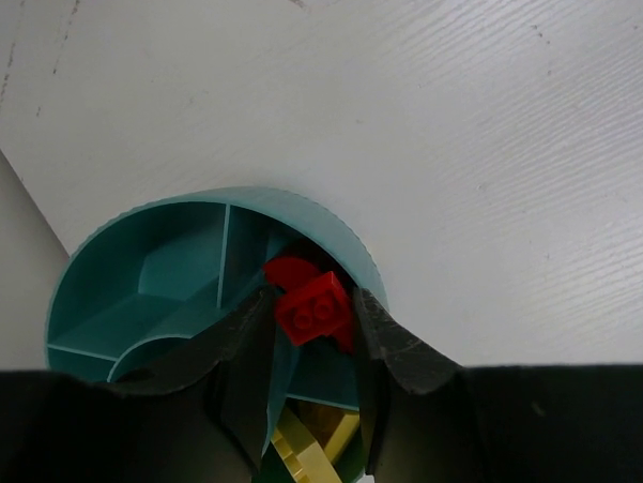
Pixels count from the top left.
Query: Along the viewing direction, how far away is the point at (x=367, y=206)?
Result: 24.4 centimeters
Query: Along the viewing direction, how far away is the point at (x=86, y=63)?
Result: 24.9 centimeters
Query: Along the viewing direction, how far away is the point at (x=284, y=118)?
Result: 24.0 centimeters
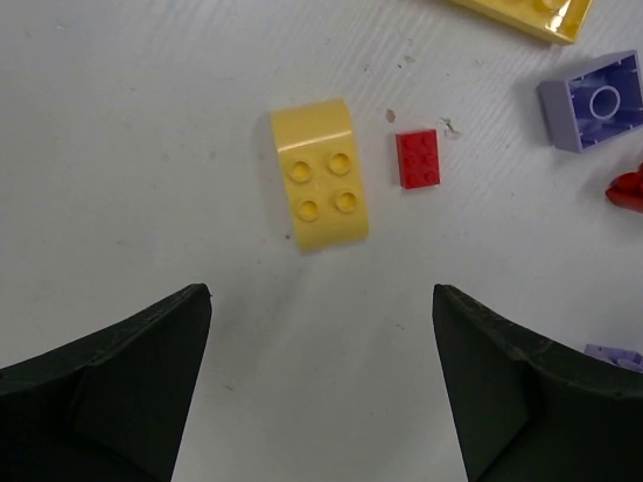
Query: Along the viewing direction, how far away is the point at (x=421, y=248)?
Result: 21.8 centimeters
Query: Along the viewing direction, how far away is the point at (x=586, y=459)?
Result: 5.8 centimeters
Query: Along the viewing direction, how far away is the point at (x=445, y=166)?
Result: 20.7 centimeters
